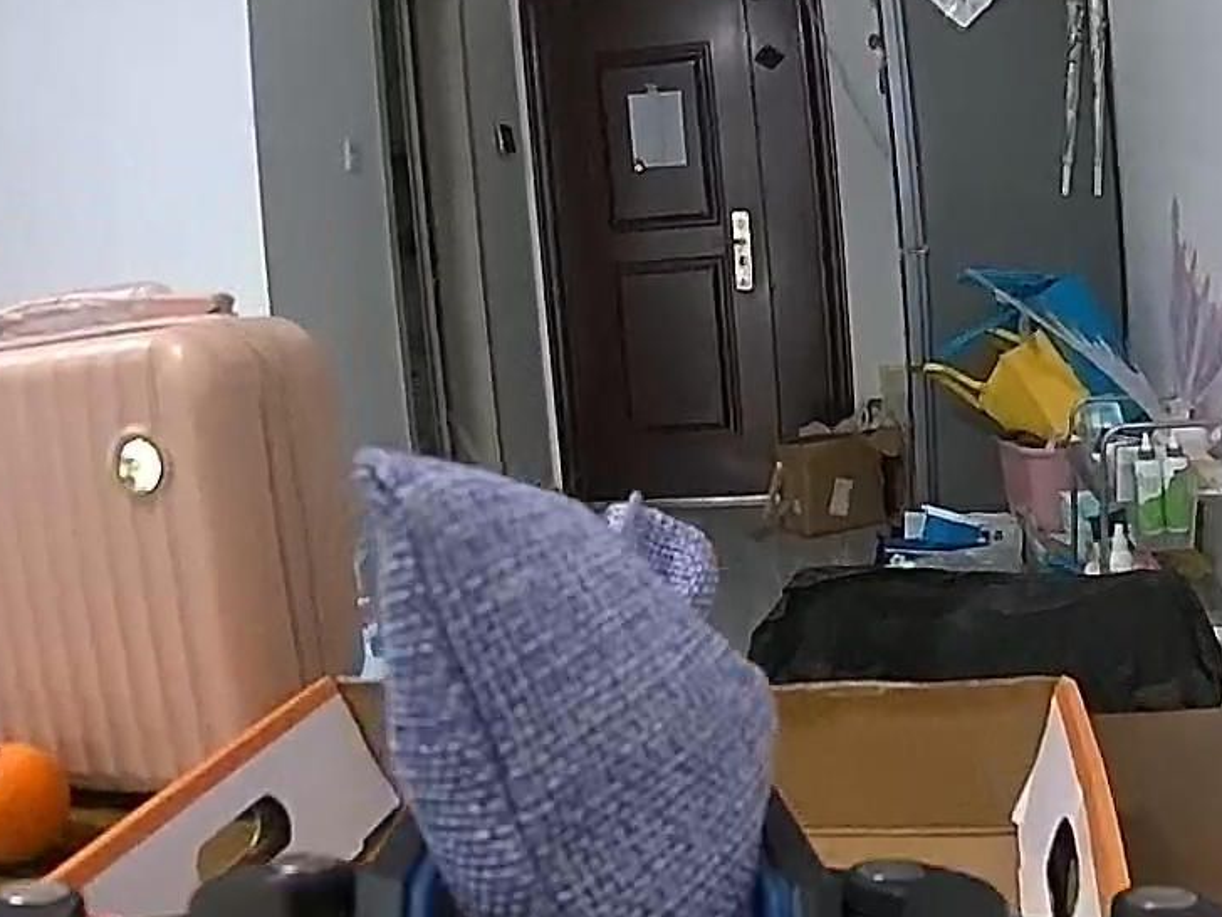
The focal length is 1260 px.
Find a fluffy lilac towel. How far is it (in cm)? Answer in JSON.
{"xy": [579, 743], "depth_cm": 10.2}
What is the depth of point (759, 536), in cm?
433.2
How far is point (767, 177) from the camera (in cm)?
467.9
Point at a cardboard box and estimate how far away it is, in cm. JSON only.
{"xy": [991, 780], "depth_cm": 49.7}
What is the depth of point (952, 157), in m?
2.871
